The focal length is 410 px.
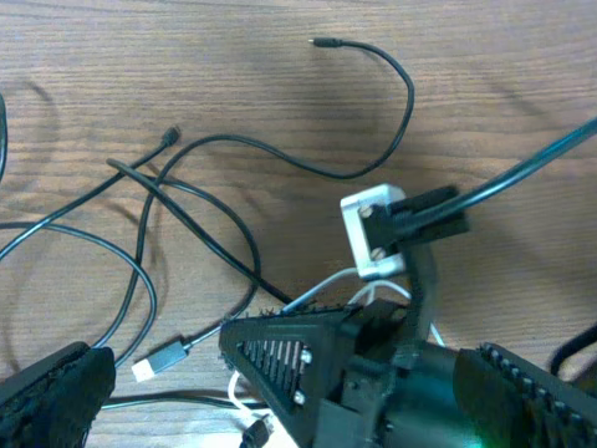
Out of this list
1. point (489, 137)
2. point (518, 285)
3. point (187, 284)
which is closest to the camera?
point (187, 284)

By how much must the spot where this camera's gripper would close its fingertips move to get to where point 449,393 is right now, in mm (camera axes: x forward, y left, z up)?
(63, -63, -32)

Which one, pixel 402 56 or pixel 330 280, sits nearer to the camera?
pixel 330 280

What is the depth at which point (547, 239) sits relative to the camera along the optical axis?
13.69 inches

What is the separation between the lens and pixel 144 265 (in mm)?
312

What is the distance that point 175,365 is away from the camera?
298mm

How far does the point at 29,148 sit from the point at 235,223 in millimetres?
182

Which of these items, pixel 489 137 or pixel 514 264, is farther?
pixel 489 137

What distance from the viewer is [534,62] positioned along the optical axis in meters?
0.387

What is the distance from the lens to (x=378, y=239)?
0.176 metres

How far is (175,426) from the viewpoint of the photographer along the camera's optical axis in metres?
0.288

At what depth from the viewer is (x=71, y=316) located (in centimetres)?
29.8

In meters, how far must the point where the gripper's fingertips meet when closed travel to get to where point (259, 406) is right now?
0.226

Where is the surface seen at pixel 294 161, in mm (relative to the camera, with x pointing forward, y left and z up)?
(341, 4, 53)

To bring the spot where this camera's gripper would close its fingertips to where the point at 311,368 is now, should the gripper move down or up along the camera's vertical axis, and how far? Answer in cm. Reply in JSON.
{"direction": "down", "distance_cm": 3.1}

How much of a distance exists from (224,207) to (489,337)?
0.773 ft

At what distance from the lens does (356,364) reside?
0.168 meters

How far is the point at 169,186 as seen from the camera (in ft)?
1.076

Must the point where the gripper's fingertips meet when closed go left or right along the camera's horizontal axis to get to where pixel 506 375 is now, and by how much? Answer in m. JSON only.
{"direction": "right", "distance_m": 0.047}

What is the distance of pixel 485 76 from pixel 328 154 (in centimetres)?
17.0

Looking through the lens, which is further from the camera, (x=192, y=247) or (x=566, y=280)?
(x=566, y=280)

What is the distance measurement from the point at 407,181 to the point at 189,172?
7.23 inches

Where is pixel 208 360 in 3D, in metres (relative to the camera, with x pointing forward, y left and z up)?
(0.300, 0.068, -0.102)

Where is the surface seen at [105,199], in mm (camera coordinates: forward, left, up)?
(321, 156, 20)

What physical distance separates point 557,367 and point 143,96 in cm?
40.5

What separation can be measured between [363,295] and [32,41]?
36.0cm

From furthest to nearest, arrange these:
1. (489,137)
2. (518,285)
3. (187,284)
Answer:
(489,137) → (518,285) → (187,284)
